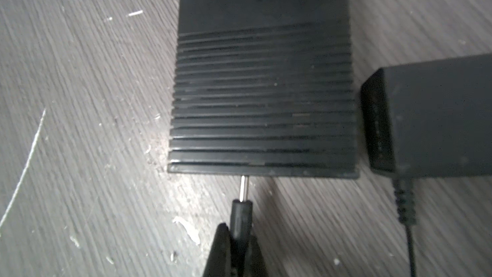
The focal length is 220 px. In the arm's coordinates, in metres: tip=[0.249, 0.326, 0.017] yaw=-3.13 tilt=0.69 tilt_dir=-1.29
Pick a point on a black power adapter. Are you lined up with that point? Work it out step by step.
Black power adapter: pixel (481, 115)
Going straight down, the gripper lands at: (246, 246)
Offset right in the image: about 0.078 m
Offset up in the image: about 0.044 m
Image right, in the arm's axes = (cos(yaw), sin(yaw)) = (cos(-3.13), sin(-3.13)) = (-1.000, -0.012)
Image up, in the arm's axes = (-sin(yaw), cos(yaw)) = (0.012, -1.000)
Move = offset right * image right + offset up * image up = 0.078 * (-1.000, -0.012) + 0.044 * (0.012, -1.000) = (-0.077, -0.045) m
Goal = tip + move = (0.249, 0.326) + (-0.077, -0.045) = (0.172, 0.281) m
Length of the move = sqrt((-0.077)^2 + (-0.045)^2) = 0.089 m
Lined up (within 0.02 m)? 0.089 >= 0.02, so no
